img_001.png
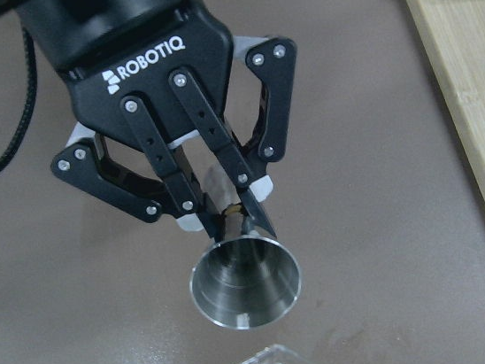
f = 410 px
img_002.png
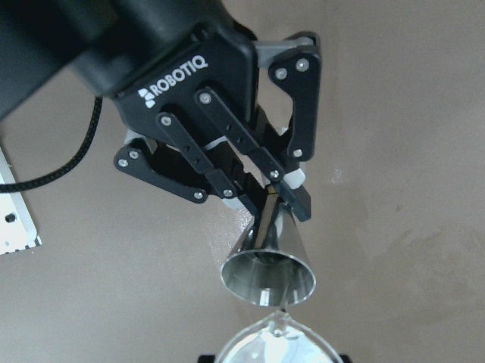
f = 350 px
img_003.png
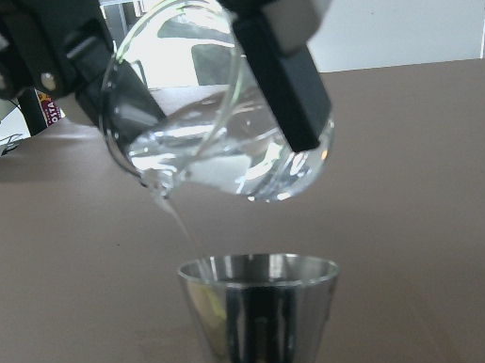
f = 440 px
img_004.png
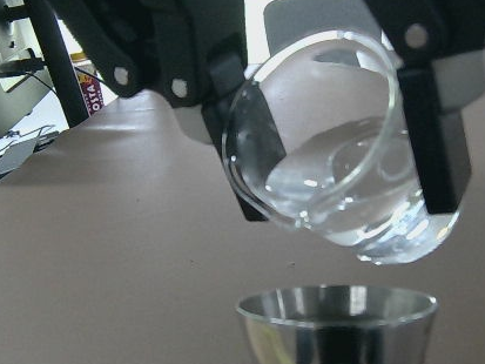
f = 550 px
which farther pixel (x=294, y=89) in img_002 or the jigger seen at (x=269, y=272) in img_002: jigger seen at (x=269, y=272) in img_002
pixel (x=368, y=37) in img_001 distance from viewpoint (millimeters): 358
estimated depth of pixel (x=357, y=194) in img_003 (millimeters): 520
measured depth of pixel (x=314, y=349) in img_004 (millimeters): 167
